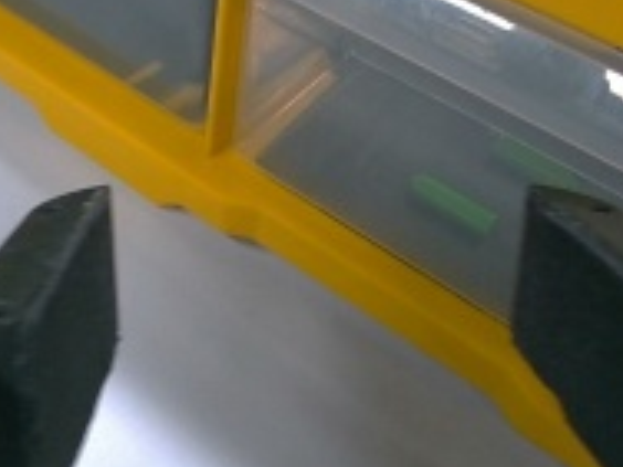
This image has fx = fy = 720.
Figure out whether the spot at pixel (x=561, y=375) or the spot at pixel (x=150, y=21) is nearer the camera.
the spot at pixel (x=561, y=375)

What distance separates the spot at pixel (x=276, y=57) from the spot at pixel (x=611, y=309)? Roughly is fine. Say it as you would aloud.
eleven centimetres

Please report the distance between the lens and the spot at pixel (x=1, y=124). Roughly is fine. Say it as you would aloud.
twenty-three centimetres

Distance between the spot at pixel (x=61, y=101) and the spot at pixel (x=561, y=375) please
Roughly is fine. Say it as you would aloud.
seventeen centimetres

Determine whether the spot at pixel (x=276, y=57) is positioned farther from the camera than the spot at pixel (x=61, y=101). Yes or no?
no

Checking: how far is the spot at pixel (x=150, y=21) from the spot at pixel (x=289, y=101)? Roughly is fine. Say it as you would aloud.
five centimetres

